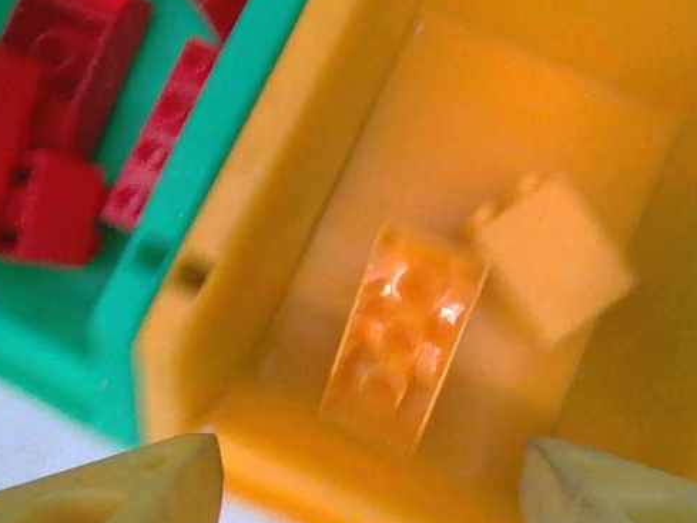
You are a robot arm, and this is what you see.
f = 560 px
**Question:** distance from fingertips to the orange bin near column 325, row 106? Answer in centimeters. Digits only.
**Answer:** 7.9

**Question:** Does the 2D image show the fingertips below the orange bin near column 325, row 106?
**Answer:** yes

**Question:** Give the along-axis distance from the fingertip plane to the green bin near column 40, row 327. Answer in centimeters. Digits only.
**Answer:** 5.7

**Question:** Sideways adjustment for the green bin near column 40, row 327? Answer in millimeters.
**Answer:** left 90

